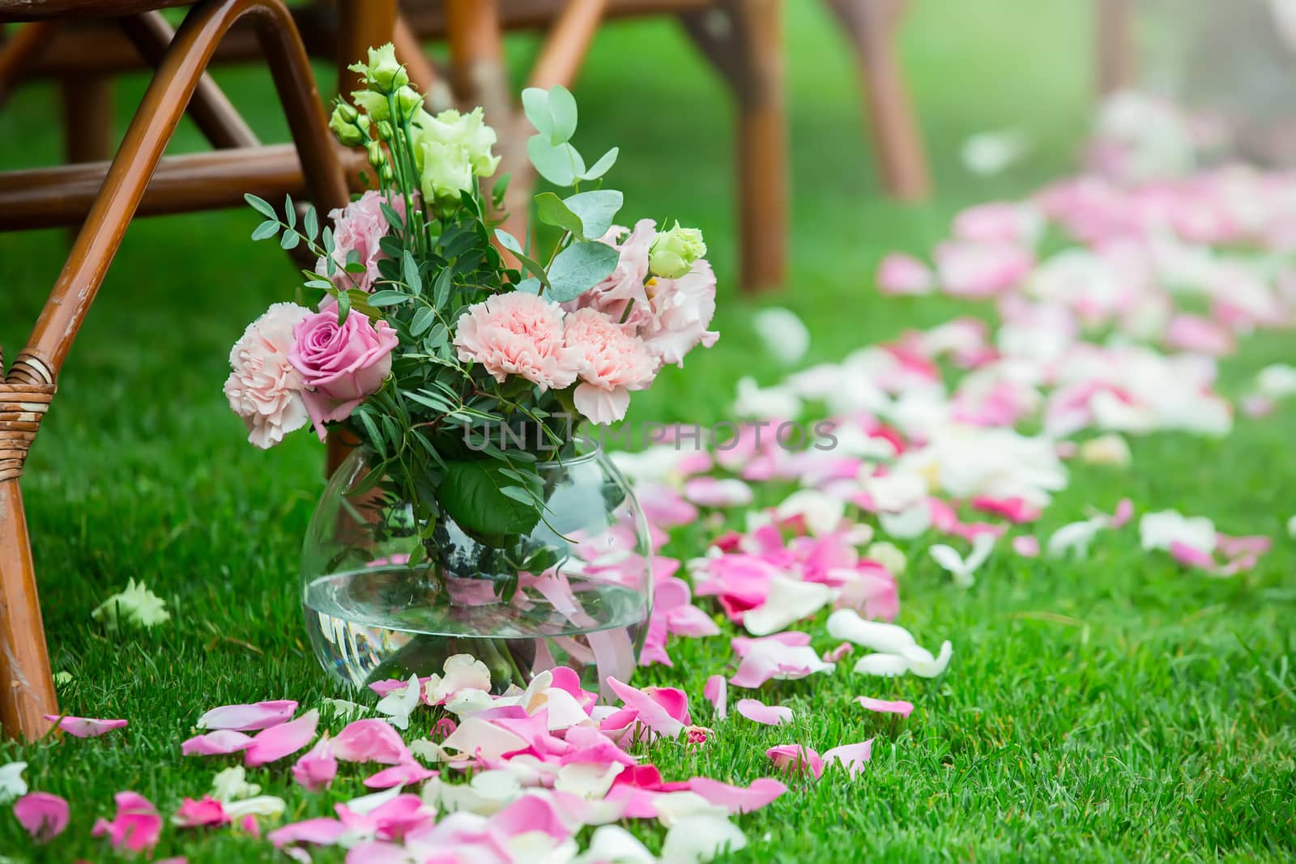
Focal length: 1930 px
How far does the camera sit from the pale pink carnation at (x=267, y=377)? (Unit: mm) Roughly 976 mm.
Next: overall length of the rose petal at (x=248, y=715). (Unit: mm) Roughly 52 mm.
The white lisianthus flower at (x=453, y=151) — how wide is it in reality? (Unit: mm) Roughly 53 mm.
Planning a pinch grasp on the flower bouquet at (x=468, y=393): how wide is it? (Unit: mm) Roughly 258 mm.
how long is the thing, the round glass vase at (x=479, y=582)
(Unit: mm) Roughly 191 mm.
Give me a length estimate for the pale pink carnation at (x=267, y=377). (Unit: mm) Roughly 73 mm.
